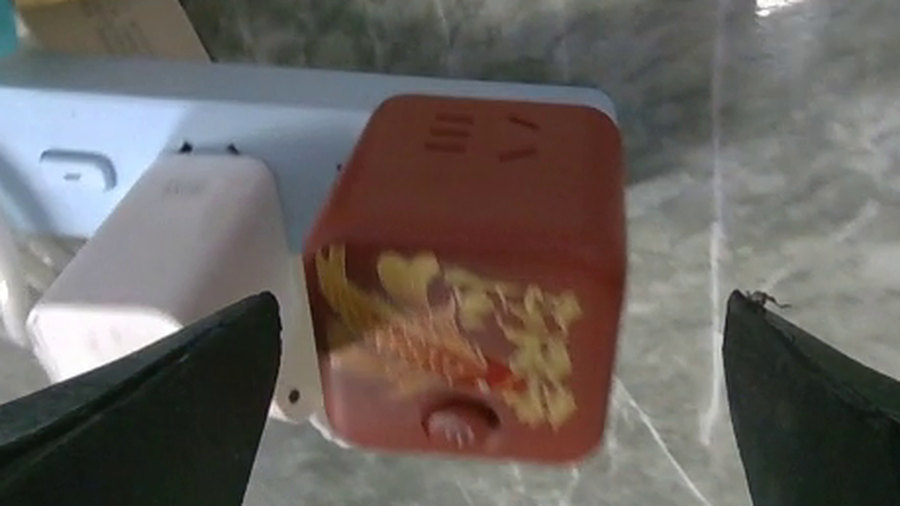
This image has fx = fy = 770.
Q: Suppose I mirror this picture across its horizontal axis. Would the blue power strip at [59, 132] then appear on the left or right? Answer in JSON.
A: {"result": "left"}
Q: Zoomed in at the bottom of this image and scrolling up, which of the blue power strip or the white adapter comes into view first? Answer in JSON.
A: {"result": "the white adapter"}
